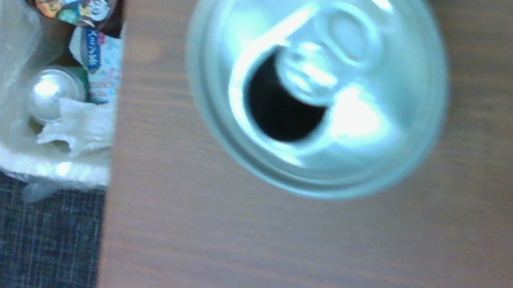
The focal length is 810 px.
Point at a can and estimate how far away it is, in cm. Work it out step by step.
Location: (54, 83)
Edge pixels: (29, 105), (82, 78)
Size in pixels = √((82 − 29)² + (105 − 78)²) = 59 px
Physical size ≈ 5.5 cm
Depth = focal length × physical size / size in pixels = 810 × 5.5 / 59 = 75.5 cm
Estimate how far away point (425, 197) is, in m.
0.31
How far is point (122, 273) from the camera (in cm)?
31.9
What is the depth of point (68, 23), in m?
0.83
